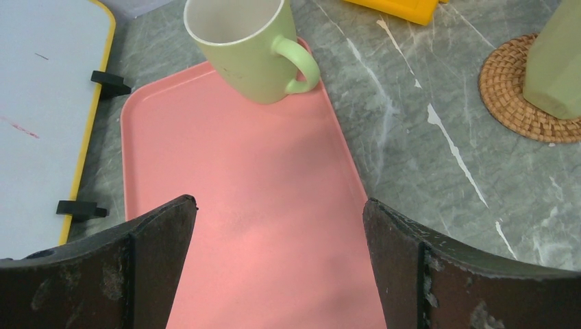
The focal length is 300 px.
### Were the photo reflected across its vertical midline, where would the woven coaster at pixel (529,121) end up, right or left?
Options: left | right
left

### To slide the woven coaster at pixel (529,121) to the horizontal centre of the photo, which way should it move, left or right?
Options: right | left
left

